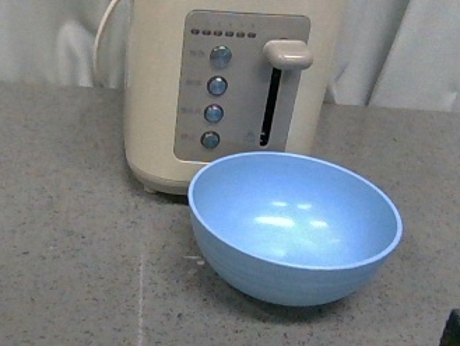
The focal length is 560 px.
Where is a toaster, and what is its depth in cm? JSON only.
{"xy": [235, 4], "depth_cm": 36.9}
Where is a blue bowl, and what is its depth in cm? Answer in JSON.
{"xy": [291, 227], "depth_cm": 42.1}
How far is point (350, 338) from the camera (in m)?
0.34
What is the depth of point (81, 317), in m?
0.35
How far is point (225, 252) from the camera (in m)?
0.33
